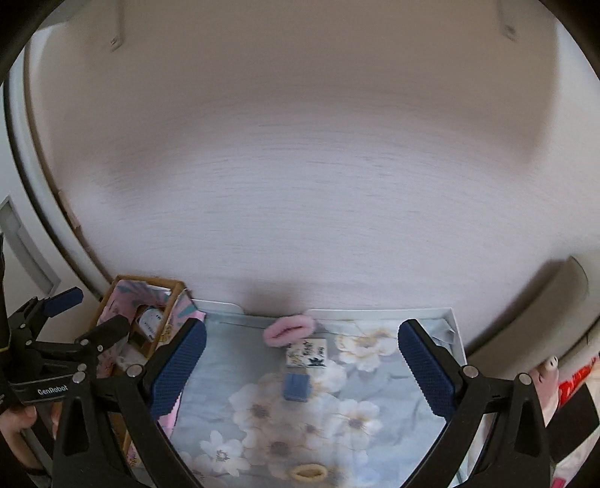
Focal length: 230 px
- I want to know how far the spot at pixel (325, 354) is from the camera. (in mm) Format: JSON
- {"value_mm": 334}
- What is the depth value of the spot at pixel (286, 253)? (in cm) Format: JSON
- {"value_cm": 29.2}
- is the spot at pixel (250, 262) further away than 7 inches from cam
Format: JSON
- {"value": true}
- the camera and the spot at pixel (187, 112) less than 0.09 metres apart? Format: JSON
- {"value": false}
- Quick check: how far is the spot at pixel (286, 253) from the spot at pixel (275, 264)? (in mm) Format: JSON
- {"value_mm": 28}
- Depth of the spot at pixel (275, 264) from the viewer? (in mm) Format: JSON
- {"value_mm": 308}
